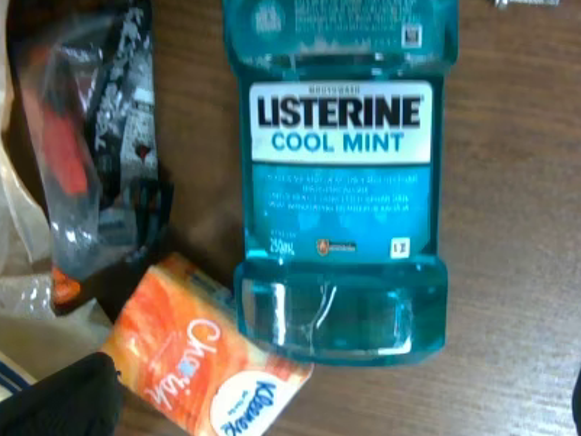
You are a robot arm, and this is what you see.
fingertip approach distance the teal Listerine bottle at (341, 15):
72 mm
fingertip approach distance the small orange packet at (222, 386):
63 mm
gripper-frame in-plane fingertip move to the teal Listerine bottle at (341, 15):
left by 1 mm; up by 66 mm
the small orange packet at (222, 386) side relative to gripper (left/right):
left
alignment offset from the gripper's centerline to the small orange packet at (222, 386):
left by 46 mm; down by 66 mm
